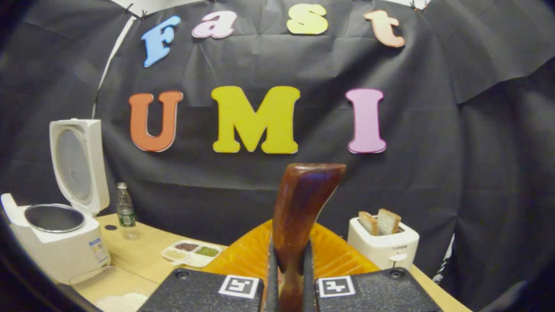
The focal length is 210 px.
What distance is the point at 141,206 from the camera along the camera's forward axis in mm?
814

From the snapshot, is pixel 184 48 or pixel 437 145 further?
pixel 184 48

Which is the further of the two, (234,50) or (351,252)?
(234,50)

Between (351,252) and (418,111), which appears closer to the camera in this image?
(351,252)

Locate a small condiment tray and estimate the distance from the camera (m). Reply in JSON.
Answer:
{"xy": [194, 251], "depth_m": 0.542}

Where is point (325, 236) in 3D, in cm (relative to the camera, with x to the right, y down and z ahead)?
(2.9, 5.7, 11.5)

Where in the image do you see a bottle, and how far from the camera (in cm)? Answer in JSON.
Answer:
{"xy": [125, 213], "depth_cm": 51.4}

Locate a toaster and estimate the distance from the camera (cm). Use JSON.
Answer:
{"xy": [384, 241], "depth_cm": 33.6}

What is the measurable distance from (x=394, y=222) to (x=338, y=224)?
412mm

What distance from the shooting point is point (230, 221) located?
2.681 feet

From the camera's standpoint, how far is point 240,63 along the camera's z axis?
802 millimetres

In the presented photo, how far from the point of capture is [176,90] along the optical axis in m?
0.813

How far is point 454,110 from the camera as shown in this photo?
2.238 feet

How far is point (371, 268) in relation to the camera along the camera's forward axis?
0.078 meters

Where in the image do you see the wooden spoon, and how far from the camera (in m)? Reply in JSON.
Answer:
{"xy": [298, 219], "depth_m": 0.094}

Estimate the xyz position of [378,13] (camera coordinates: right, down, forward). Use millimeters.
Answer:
(545, -867, 748)

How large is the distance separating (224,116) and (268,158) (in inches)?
10.47

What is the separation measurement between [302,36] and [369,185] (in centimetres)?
80.1

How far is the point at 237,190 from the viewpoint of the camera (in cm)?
82.1

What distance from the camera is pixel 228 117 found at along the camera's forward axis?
81.5cm

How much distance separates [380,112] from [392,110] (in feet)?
0.205
